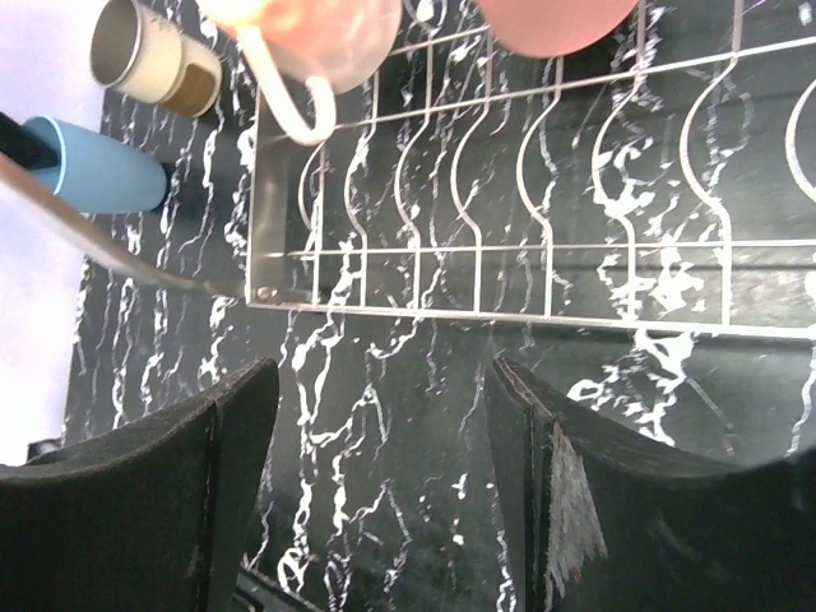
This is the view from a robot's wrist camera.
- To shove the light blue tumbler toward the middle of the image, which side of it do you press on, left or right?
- left
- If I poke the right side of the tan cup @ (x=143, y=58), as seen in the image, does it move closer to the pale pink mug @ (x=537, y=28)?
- no
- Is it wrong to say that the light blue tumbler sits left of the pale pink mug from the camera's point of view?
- no
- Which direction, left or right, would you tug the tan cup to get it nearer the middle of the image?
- right
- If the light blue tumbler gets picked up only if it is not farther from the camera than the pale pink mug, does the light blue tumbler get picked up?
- no
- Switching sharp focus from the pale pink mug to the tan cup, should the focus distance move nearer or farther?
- farther
